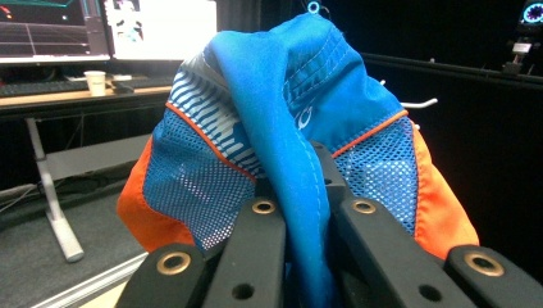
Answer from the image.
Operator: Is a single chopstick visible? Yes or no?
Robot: No
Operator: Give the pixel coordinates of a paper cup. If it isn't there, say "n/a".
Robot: <95, 81>
